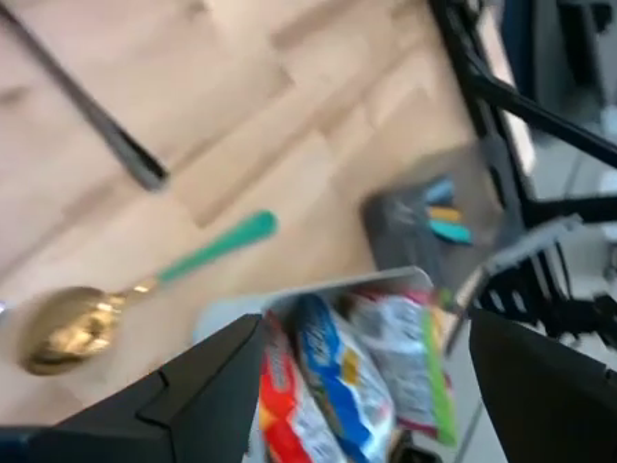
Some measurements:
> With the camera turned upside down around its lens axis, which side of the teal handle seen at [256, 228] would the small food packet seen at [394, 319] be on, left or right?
Left.
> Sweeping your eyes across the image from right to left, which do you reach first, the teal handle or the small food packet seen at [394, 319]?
The small food packet.
